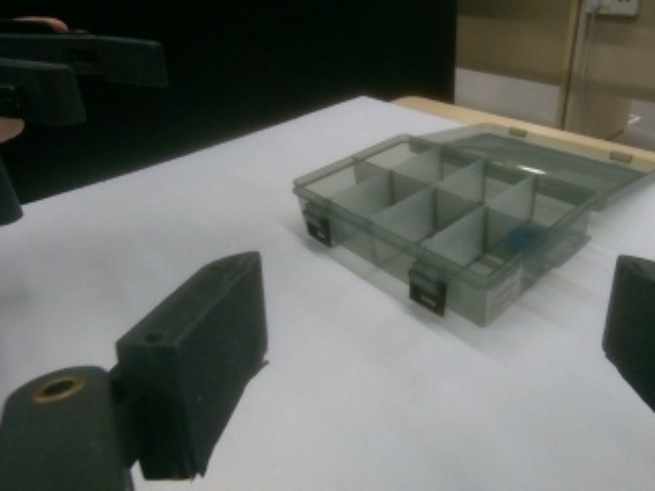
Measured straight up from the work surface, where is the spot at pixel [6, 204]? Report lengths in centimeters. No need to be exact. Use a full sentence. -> Relative to the work surface, the height of the spot at pixel [6, 204] is 8 cm.
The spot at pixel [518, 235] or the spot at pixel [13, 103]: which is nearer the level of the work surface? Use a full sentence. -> The one that's lower is the spot at pixel [518, 235].
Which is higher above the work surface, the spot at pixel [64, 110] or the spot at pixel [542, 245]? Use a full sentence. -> The one that's higher is the spot at pixel [64, 110].
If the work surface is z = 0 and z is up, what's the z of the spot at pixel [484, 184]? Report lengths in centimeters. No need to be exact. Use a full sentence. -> Measured up from the work surface, the spot at pixel [484, 184] is at 2 cm.
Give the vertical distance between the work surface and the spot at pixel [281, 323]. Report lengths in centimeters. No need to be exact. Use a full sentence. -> Relative to the work surface, the height of the spot at pixel [281, 323] is 0 cm.
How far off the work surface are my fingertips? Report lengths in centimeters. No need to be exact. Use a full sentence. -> The fingertips are 13 cm off the work surface.
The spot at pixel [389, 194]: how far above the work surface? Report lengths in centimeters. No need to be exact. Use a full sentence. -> The spot at pixel [389, 194] is 2 cm above the work surface.
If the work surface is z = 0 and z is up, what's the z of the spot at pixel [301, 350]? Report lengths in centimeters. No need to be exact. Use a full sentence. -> Relative to the work surface, the height of the spot at pixel [301, 350] is 0 cm.
